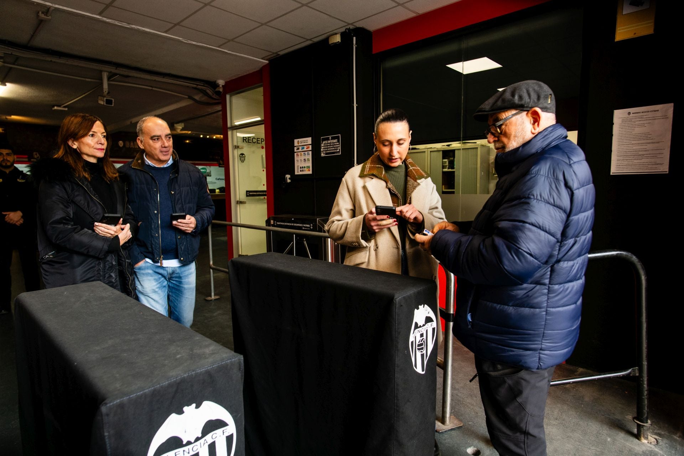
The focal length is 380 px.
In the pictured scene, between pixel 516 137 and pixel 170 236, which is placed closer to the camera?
pixel 516 137

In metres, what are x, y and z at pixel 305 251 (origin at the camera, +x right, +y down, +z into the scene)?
(-0.39, 0.25, 4.01)

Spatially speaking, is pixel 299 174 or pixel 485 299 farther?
pixel 299 174

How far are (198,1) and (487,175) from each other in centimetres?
294

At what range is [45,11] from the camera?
11.1 ft

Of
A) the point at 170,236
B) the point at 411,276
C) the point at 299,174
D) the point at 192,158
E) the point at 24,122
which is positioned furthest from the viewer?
the point at 192,158

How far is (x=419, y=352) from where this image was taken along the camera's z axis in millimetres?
931

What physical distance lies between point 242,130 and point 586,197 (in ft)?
18.2

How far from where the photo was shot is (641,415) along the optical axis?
179cm

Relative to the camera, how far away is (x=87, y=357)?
2.02 feet

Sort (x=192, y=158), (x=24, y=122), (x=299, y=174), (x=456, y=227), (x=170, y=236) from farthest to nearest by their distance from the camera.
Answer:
(x=192, y=158) → (x=24, y=122) → (x=299, y=174) → (x=170, y=236) → (x=456, y=227)

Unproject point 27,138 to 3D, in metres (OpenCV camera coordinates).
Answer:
(-8.30, -2.36, 9.94)

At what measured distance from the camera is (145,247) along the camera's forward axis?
1955 millimetres

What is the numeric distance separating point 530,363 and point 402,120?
94 centimetres

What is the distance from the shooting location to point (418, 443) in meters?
0.95

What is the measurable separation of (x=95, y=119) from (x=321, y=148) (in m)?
2.72

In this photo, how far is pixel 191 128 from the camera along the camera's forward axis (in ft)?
35.1

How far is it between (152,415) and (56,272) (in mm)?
1556

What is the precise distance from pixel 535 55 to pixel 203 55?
3663 mm

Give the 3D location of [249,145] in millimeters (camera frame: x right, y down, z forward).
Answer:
(-1498, -1341, 6121)

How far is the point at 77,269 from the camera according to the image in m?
1.72

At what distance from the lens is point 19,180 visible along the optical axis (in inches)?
149

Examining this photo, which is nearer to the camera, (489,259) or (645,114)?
(489,259)
